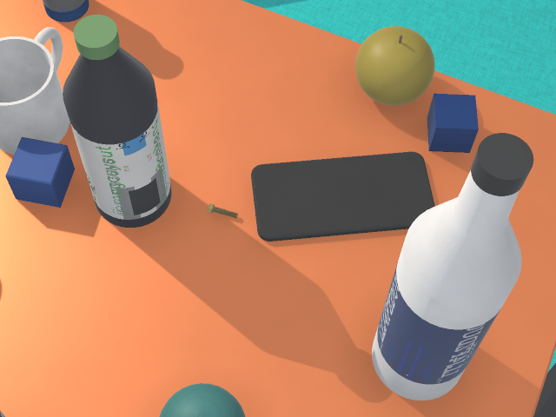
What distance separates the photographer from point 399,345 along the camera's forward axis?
0.656m

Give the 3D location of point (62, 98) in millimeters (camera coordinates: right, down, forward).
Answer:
(-196, -100, 819)

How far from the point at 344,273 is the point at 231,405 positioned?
0.173 metres

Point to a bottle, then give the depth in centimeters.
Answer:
[116,127], 66.5 centimeters

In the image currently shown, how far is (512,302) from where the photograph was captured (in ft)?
2.523

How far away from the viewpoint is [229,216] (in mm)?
805

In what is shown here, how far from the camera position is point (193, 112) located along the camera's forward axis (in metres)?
0.861

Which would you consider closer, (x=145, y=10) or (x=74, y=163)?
(x=74, y=163)

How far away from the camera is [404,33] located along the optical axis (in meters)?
0.828

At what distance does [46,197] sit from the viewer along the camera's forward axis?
0.793 meters

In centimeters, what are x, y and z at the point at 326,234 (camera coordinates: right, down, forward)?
(4.2, 2.3, 79.3)

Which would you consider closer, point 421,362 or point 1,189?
point 421,362

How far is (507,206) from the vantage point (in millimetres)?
504

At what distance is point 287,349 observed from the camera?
29.29 inches

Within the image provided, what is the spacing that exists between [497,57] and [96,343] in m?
1.246

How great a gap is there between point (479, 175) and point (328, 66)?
42.8 cm

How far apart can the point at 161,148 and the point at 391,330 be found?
9.38 inches

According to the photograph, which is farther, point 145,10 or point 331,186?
point 145,10

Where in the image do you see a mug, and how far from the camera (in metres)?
(24, 80), 0.851 metres
